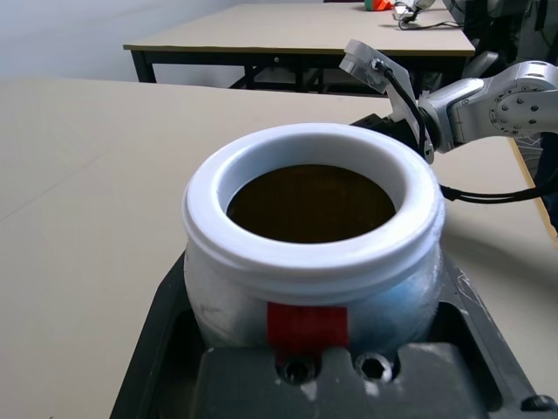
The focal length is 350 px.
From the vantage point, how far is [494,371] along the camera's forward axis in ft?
0.21

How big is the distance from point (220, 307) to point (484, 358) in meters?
0.05

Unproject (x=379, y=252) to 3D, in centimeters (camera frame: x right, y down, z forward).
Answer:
(1.8, 0.7, 6.0)

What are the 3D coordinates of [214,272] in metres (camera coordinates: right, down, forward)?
(-0.013, 0.012, 0.068)

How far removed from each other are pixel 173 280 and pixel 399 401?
0.06 m

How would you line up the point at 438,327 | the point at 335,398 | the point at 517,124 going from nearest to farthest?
the point at 335,398
the point at 438,327
the point at 517,124

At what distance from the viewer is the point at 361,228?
9.7 cm

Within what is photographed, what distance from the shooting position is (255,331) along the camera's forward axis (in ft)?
0.22

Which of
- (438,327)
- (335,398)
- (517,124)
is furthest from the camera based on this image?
(517,124)

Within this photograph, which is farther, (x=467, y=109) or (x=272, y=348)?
(x=467, y=109)

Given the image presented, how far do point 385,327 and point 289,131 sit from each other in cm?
5.2

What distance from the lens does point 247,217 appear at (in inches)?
3.77

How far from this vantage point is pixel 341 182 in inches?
3.73

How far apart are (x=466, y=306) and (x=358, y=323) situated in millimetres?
28

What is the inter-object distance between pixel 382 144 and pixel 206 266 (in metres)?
0.05

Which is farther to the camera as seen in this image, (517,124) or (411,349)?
(517,124)

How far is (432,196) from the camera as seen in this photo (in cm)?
7.0

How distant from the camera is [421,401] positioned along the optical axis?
0.06 m

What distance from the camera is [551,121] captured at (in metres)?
0.28

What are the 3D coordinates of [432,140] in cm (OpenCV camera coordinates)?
(14.6, -6.7, 32.5)

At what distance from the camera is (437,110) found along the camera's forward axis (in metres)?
0.31

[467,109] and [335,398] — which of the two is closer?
[335,398]

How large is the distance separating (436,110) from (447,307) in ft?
0.93
